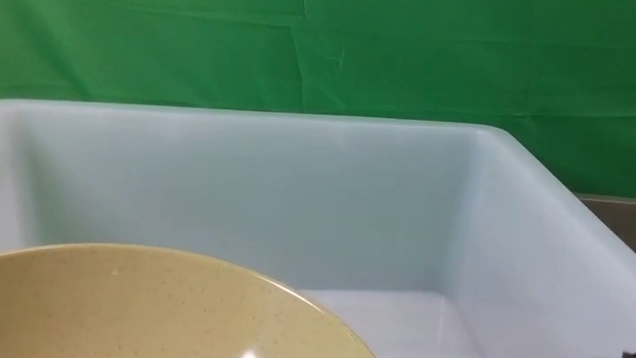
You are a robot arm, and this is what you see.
Checking: how far is the point at [630, 13] from my camera right now? In m, please. Reply in plain English.
It's 0.631 m away.
Find the distance between the point at [126, 160] and the camera. In m, please. Reply in plain English.
Around 0.634 m.
Would the point at [203, 23] be more than 0.3 m from the camera in this shot? (Y/N)
Y
how far away is the point at [630, 13] from the point at [203, 23]
In m, please. Reply in plain English.
About 0.344 m, straight-line.
the point at [314, 207] further than 0.38 m from cam
(Y/N)
Y
Quick check: how far is the point at [451, 229] from the point at [126, 160]? In m, please. Reply in plain English.
I get 0.274 m.
Determine whether the point at [243, 44] is positioned at a distance of less than 0.4 m from the camera. (Y/N)
N
